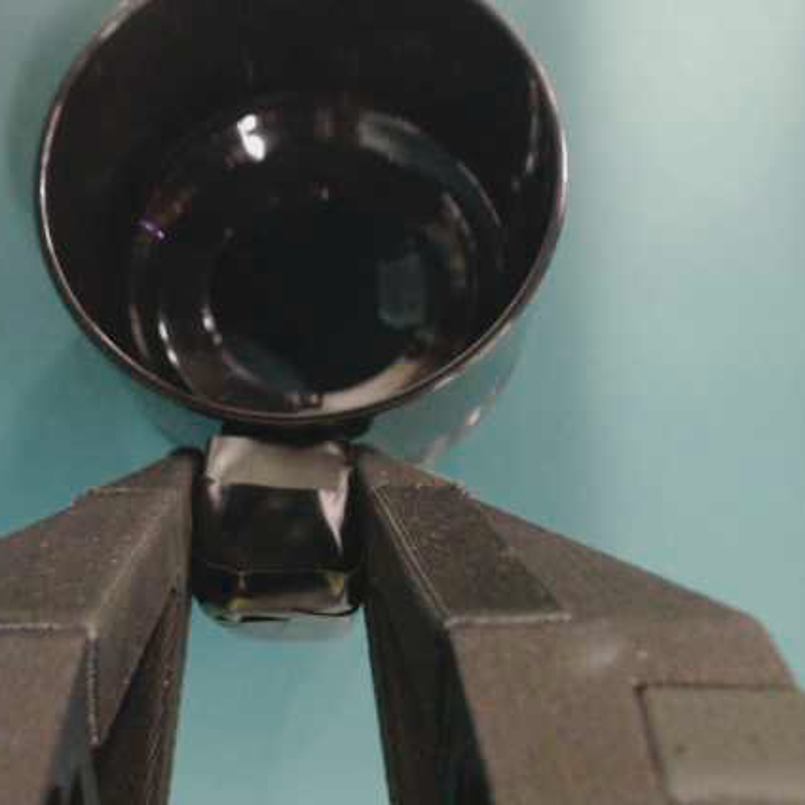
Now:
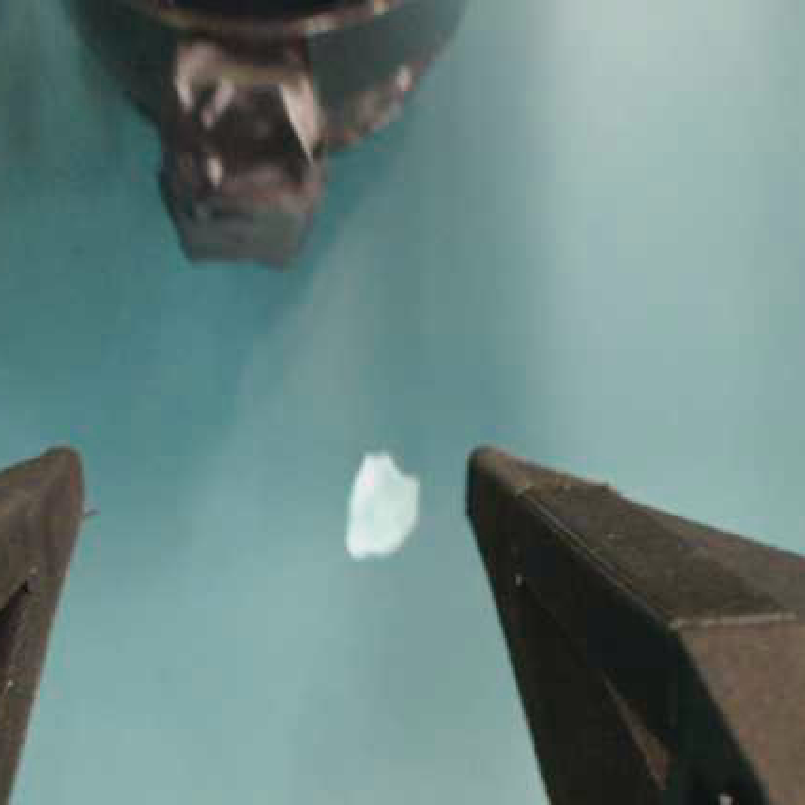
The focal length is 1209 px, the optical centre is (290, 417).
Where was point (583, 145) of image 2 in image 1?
[648, 460]
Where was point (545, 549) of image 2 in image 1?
on the gripper
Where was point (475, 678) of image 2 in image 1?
out of view
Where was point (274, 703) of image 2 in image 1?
out of view
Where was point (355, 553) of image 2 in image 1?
out of view
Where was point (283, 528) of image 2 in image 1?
out of view
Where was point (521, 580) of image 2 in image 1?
on the gripper
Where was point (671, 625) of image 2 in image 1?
on the gripper
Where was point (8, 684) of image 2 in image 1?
on the gripper
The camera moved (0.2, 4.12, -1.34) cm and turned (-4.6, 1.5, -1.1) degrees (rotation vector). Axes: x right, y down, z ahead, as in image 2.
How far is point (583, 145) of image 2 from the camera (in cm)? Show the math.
In image 1: (648, 460)
Lens distortion: small
Without the rotation = (648, 460) rotated by (4.6, -1.5, 1.1) degrees = (614, 369)
Shift in y = 369 − 145 = 224 px
Pixels from centre = 369 − 417 = -48 px
Depth = (focal length × move down − pixels from centre × move ahead) / shift = (1209 × 4.12 − (-48) × (-1.34)) / 224 = (4981.08 − 64.32) / 224 = 4916.76 / 224 = 21.9 cm
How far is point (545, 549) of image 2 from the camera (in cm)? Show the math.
In image 1: it moves with the camera, so can't triangulate
Estimated depth ≈ 13.3 cm
